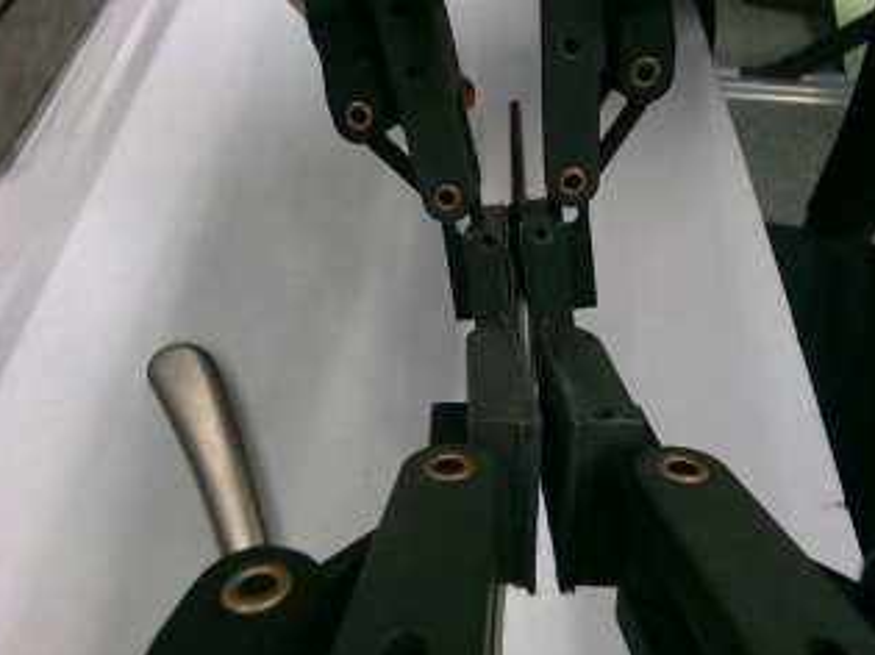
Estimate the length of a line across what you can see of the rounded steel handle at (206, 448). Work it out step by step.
Real span ≈ 1.5 cm
Edge pixels: (186, 457), (240, 434)
Span in pixels = √((240 - 186)² + (457 - 434)²) = 59 px
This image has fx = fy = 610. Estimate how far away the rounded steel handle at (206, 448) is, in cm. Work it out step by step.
Depth = focal length · real span / span in pixels = 610 · 1.5 / 59 = 15.5 cm
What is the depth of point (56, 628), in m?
0.142
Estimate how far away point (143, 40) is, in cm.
24.9
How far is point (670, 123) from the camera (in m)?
0.236
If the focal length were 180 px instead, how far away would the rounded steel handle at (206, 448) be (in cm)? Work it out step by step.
Depth = focal length · real span / span in pixels = 180 · 1.5 / 59 = 4.6 cm
